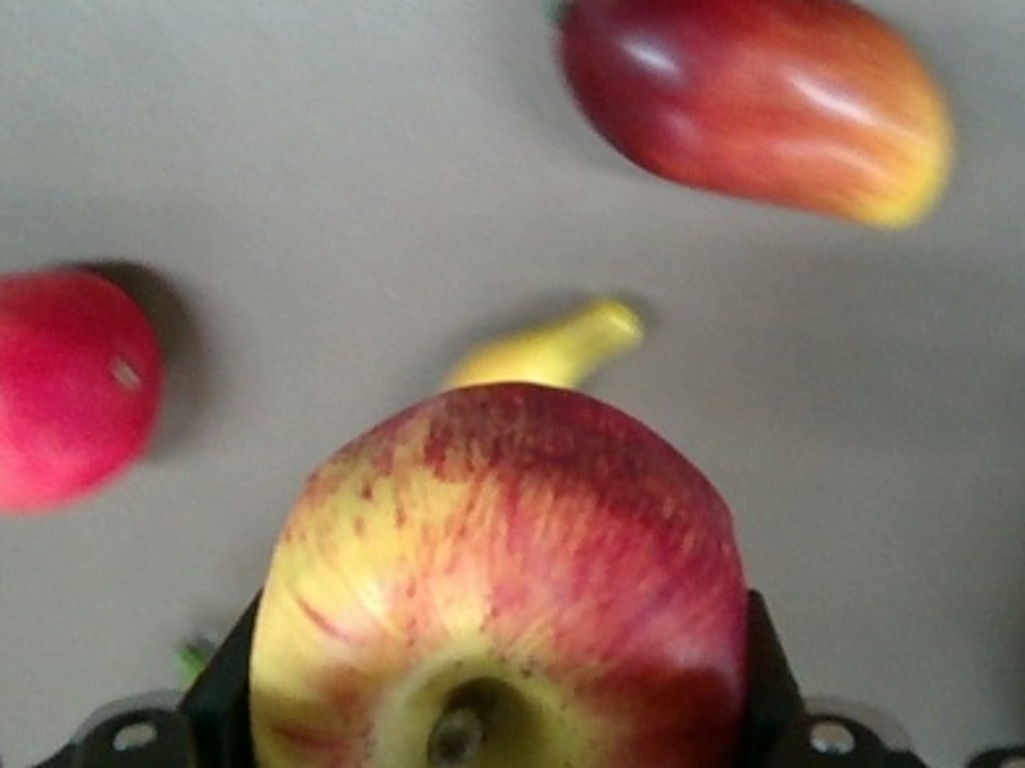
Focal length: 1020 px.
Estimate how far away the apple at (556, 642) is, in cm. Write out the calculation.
Actual size ≈ 6.0 cm
Edge pixels: (252, 642), (743, 642)
Size in the image = 743 - 252 = 491 px
Distance = focal length * actual size / size in the image = 1020 * 6.0 / 491 = 12.5 cm
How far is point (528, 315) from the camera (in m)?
0.350
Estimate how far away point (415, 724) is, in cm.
11.8
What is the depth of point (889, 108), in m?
0.282
